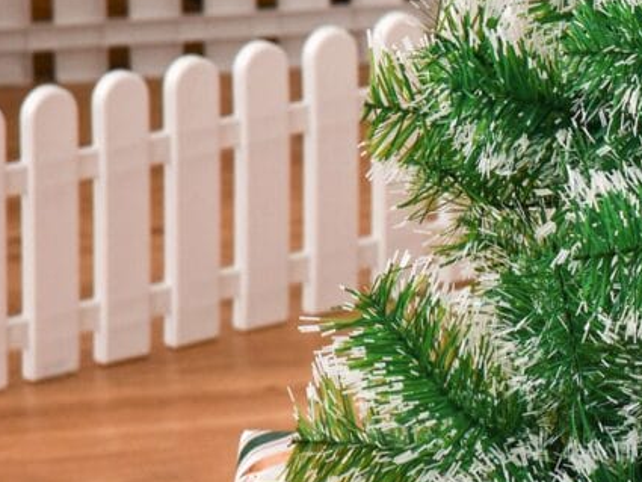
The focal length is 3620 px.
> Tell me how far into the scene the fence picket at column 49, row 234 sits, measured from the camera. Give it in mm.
That's 3455 mm.
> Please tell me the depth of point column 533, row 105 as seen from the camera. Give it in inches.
It's about 78.7 in away.
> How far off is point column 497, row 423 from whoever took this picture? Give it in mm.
Approximately 2016 mm.
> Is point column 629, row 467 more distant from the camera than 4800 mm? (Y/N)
N
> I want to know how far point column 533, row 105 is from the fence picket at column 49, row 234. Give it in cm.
155.5 cm
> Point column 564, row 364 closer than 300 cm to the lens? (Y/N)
Y
